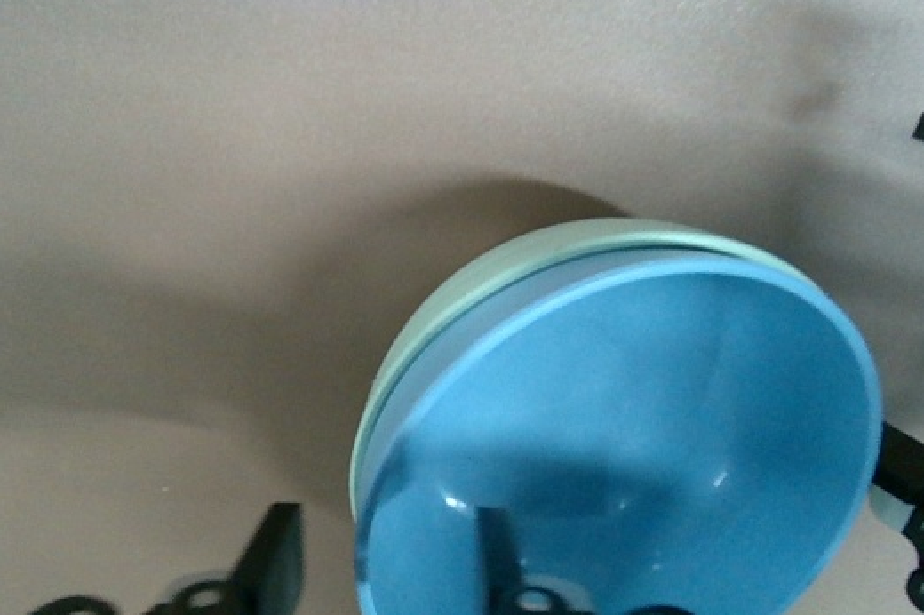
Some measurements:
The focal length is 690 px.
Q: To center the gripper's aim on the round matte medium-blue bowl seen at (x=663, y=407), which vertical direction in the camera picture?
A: up
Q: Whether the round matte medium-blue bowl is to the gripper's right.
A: yep
